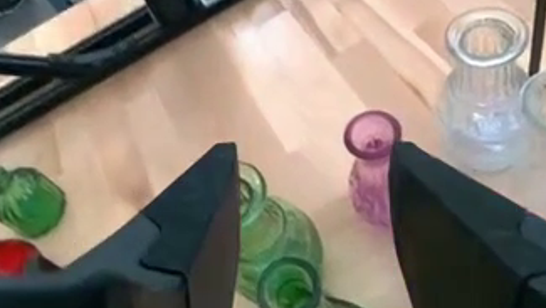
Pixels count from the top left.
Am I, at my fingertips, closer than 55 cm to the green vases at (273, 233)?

yes

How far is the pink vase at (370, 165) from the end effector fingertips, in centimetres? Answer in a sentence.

Distance from the claw tips to the pink vase at (370, 165) is estimated at 27.7 cm.

